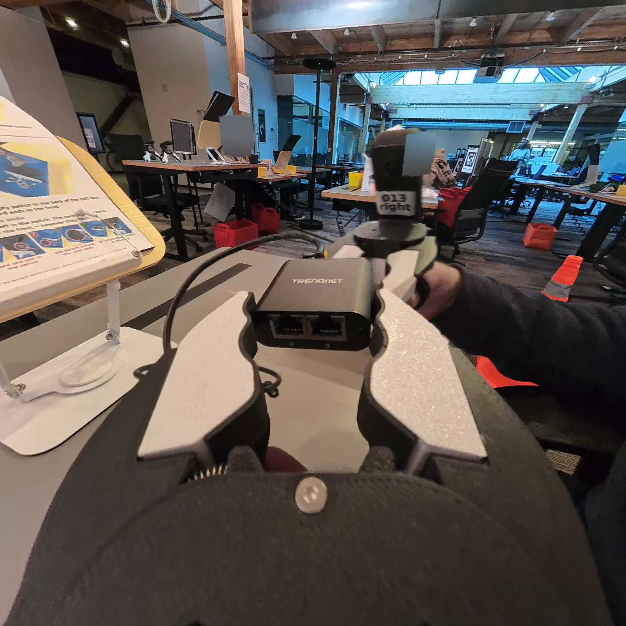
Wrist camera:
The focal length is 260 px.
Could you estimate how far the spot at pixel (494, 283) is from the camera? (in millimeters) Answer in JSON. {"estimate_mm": 314}
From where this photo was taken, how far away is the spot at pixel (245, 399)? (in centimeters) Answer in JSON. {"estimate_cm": 7.2}
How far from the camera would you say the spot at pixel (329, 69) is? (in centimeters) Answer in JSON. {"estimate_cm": 310.6}
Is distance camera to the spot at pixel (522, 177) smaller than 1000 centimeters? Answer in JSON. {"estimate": true}
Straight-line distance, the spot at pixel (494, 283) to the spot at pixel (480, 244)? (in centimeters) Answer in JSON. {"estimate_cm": 417.5}
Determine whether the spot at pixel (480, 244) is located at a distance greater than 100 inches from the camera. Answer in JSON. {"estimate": true}
